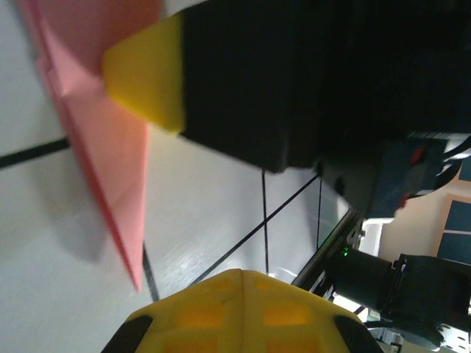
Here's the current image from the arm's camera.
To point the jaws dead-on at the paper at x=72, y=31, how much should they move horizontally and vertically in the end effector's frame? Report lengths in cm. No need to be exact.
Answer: Shift 5 cm left and 7 cm up.
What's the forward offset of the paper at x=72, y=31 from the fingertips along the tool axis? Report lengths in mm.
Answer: About 34 mm along the axis.
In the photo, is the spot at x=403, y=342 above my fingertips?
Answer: No.
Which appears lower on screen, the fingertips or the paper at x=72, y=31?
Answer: In the photo, the fingertips appear lower than the paper at x=72, y=31.
